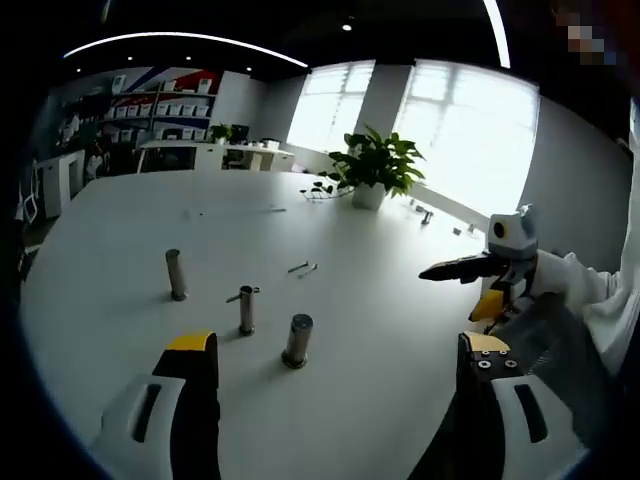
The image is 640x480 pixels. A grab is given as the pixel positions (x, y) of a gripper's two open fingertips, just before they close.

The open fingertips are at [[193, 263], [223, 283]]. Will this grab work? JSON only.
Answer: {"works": false, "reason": "misses"}

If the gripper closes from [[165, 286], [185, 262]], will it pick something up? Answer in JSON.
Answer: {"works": true}

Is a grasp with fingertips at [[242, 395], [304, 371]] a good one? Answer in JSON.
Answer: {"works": false, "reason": "misses"}

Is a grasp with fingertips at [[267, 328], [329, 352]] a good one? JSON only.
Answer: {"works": true}

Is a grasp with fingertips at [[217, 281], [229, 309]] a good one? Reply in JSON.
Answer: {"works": false, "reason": "finger_hits_object"}

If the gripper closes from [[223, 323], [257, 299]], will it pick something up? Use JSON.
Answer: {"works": true}

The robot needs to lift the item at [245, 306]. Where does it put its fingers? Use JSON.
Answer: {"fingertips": [[217, 322], [266, 303]]}

